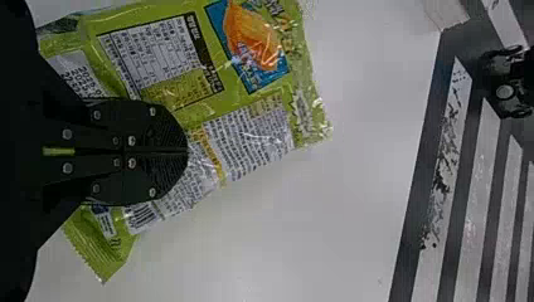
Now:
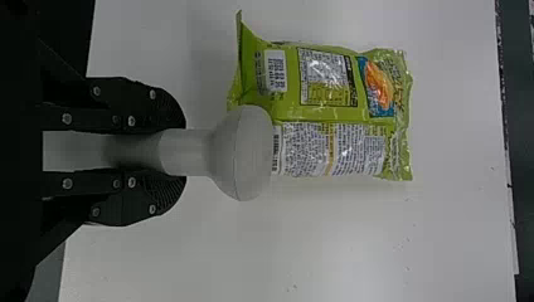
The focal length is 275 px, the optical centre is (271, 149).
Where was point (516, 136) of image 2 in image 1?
[410, 215]
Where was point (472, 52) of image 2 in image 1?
[395, 152]
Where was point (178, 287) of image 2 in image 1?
out of view
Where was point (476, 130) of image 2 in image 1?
[376, 236]
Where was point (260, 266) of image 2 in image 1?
out of view
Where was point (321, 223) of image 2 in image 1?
out of view
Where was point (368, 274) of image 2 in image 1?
out of view
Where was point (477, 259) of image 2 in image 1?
out of view
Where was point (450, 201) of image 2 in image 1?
out of view
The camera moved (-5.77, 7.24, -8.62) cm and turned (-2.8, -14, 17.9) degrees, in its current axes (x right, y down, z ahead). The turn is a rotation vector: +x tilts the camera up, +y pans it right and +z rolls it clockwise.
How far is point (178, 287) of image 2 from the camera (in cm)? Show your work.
Match in image 1: out of view, so can't triangulate
Depth by eye ≈ 25.8 cm
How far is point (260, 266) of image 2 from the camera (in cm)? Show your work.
Match in image 1: out of view, so can't triangulate
Depth by eye ≈ 28.8 cm
